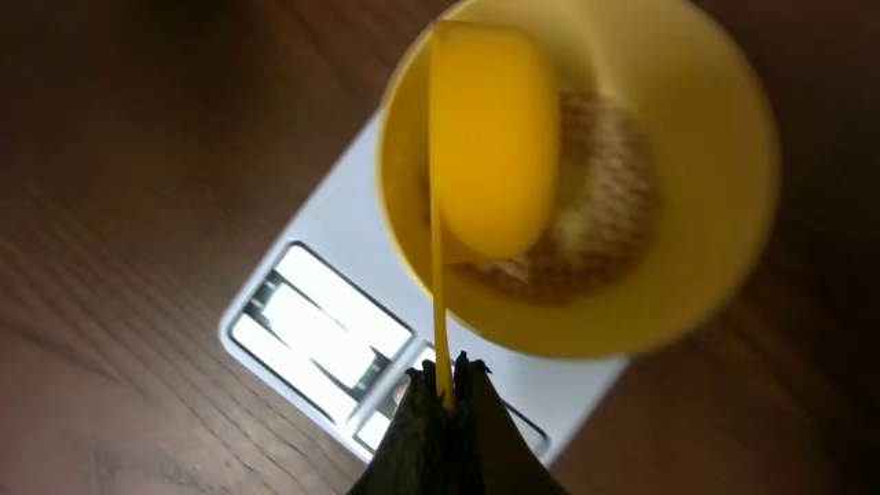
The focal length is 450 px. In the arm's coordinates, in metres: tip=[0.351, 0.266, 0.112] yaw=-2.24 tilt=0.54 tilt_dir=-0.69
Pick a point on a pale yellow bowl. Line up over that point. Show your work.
Pale yellow bowl: at (695, 297)
Where the gripper would land: (434, 352)
Gap right in the image ≈ 0.080 m
Gap up in the image ≈ 0.024 m
Image right, in the arm's axes = (cos(yaw), sin(yaw)) = (cos(-2.24), sin(-2.24)) = (-0.620, -0.784)
Image up, in the arm's axes = (-sin(yaw), cos(yaw)) = (0.784, -0.620)
Move = gap right · image right + gap up · image up = 0.080 · (-0.620, -0.784) + 0.024 · (0.784, -0.620) = (-0.031, -0.078) m
New position = tip + move = (0.351, 0.266) + (-0.031, -0.078) = (0.320, 0.188) m
Distance to move = √((-0.031)² + (-0.078)²) = 0.084 m
Lined up before the move (within 0.02 m)? 0.084 ≥ 0.02, so no
